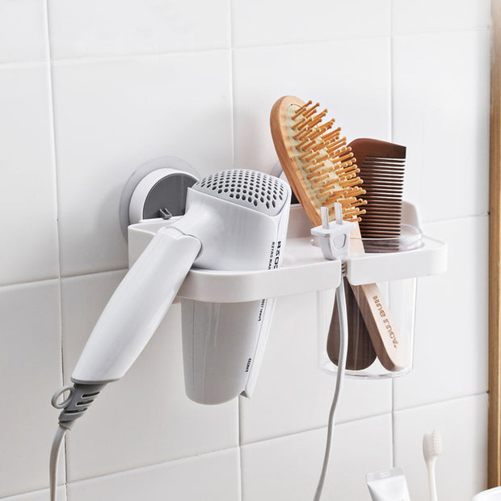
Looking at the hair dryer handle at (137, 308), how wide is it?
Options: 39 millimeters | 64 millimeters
39 millimeters
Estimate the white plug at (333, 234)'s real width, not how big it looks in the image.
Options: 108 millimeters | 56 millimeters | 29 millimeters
29 millimeters
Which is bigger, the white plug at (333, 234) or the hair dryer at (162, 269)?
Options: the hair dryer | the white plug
the hair dryer
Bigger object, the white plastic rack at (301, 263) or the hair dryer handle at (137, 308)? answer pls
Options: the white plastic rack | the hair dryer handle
the white plastic rack
